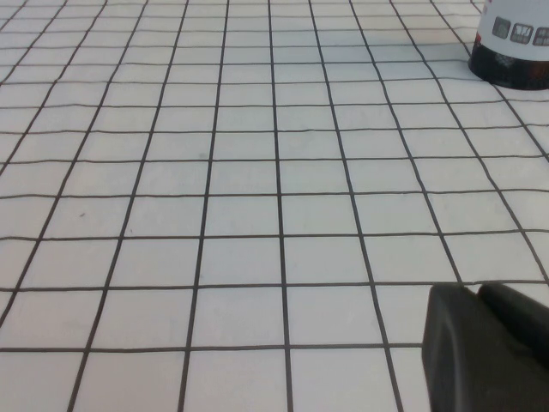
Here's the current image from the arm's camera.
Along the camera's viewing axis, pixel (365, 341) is twenty-six centimetres out.
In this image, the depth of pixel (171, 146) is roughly thirty-nine centimetres.
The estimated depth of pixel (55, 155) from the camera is thirty-eight centimetres.
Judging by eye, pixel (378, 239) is thirty-two centimetres from the camera.
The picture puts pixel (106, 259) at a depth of thirty-one centimetres.
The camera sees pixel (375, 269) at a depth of thirty centimetres.
